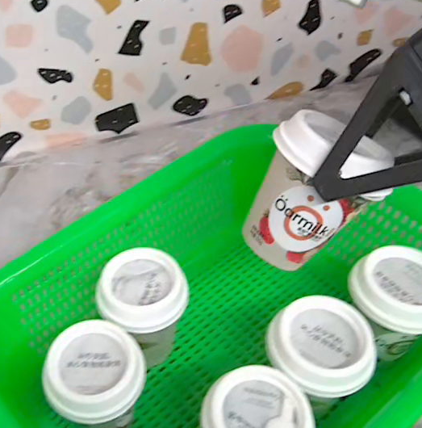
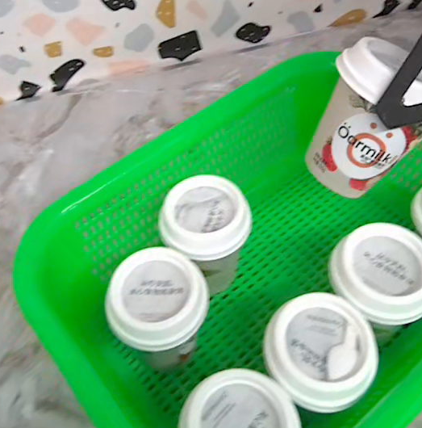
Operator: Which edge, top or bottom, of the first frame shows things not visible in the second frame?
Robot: Top
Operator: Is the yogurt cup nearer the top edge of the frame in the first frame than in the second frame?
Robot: No
